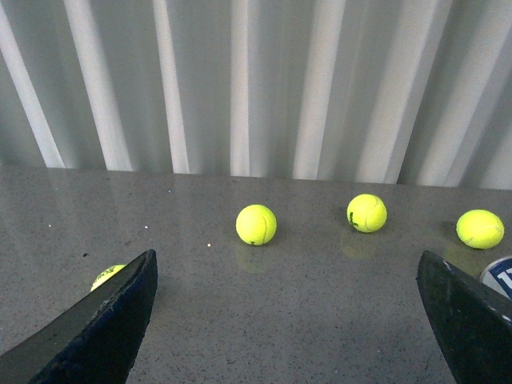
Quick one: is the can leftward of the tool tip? no
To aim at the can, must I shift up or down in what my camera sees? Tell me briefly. Shift down.
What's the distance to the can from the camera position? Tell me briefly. 36.5 cm, roughly.
